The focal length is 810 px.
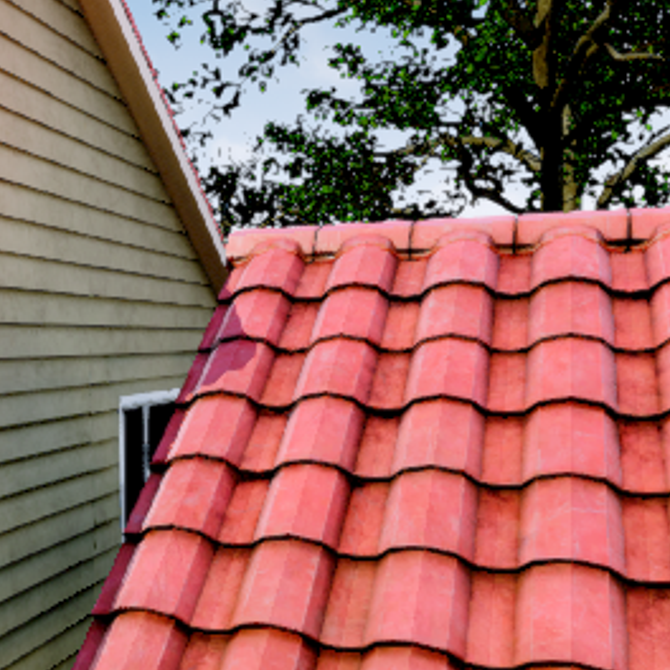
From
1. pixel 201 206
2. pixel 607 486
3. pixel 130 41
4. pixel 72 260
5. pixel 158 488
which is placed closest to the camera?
pixel 607 486

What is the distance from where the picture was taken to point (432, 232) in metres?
4.86

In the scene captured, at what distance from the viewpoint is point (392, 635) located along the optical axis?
3006mm

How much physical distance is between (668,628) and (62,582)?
478 centimetres

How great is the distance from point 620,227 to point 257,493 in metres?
2.43

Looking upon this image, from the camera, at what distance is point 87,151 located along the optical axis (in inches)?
267

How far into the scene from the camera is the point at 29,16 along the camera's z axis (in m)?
6.01

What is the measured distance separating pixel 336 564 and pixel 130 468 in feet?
15.1

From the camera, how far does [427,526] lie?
3337 mm

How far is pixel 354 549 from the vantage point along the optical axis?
134 inches

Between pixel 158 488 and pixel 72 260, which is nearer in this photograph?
pixel 158 488

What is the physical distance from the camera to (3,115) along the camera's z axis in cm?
566

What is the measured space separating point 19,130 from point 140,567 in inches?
148

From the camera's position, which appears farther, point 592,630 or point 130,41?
point 130,41

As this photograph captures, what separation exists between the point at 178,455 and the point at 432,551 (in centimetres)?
131

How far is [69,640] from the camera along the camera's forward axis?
20.7 feet

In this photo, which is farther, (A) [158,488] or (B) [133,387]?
(B) [133,387]

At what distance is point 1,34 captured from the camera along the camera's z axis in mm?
5673

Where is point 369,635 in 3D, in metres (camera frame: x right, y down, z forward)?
(0.13, 1.17, 3.07)

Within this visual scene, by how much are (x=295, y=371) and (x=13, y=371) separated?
2.55 metres

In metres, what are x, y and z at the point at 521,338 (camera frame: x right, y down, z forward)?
(0.90, 0.04, 4.20)

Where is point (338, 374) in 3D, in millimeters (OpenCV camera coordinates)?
(2, 211, 4081)

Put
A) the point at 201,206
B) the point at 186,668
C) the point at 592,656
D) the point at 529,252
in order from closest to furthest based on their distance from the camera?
the point at 592,656 < the point at 186,668 < the point at 529,252 < the point at 201,206
